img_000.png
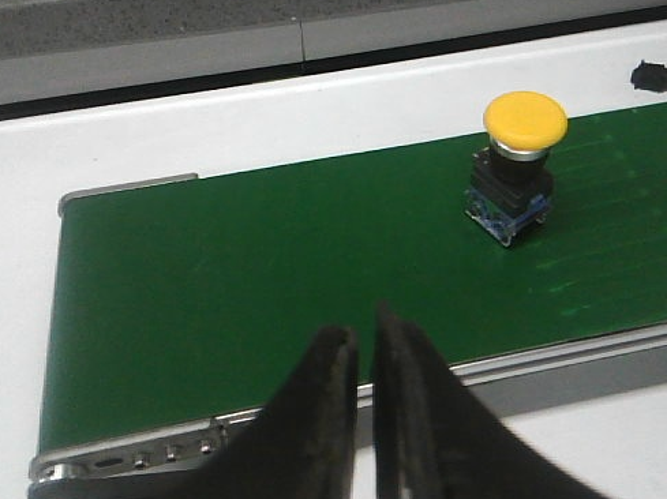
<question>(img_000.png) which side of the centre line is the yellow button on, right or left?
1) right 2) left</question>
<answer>1) right</answer>
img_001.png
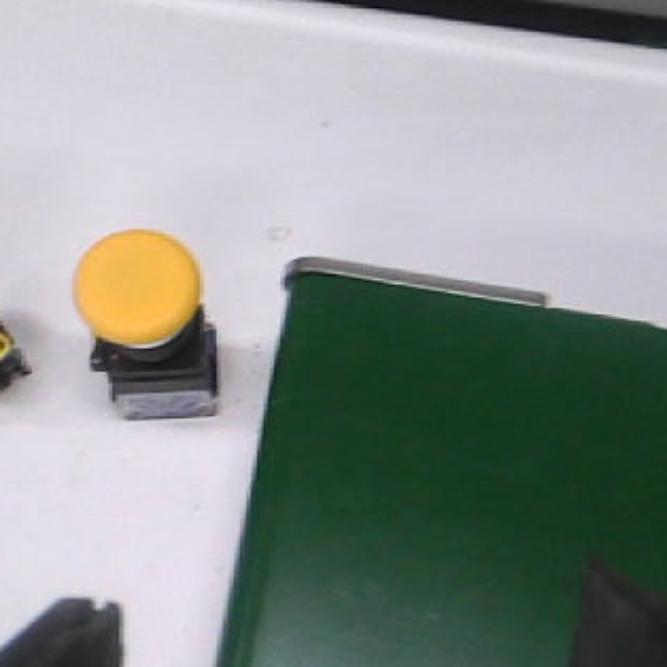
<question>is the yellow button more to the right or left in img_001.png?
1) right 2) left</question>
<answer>2) left</answer>
